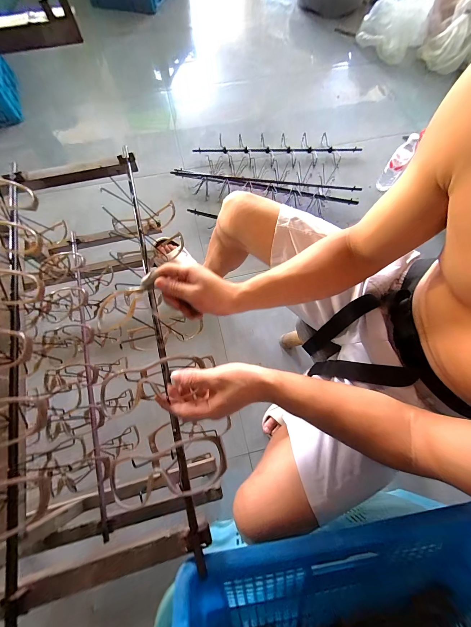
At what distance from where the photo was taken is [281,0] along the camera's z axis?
1549 mm

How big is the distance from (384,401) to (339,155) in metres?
1.098

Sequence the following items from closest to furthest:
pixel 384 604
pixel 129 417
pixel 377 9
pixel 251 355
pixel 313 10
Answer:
pixel 384 604 < pixel 129 417 < pixel 251 355 < pixel 377 9 < pixel 313 10

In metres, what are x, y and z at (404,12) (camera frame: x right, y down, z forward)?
(0.816, -1.459, 1.223)

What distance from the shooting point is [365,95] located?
1350 millimetres

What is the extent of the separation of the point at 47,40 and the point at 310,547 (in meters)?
0.748

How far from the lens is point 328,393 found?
0.321 m

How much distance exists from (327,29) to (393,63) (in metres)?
0.443

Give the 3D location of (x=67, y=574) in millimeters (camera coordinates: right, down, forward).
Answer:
(-207, 321, 311)

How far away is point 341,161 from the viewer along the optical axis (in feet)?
3.477

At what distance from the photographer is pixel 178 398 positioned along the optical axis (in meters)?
0.317

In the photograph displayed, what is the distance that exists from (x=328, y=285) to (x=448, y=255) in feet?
0.464

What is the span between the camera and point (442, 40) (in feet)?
4.020

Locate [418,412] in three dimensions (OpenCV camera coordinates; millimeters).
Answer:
(229, 124, 316)

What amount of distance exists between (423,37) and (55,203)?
187.5 centimetres

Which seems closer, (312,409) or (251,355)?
(312,409)

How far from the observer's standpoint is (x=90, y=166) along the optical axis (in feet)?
1.704

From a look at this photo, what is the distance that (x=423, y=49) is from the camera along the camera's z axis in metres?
1.255

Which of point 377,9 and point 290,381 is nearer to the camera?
point 290,381

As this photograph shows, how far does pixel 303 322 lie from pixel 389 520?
0.342 meters

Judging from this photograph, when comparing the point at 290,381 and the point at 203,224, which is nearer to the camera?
the point at 290,381

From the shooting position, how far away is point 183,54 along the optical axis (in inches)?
60.84

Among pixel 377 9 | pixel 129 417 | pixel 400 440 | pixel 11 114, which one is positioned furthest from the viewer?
pixel 377 9
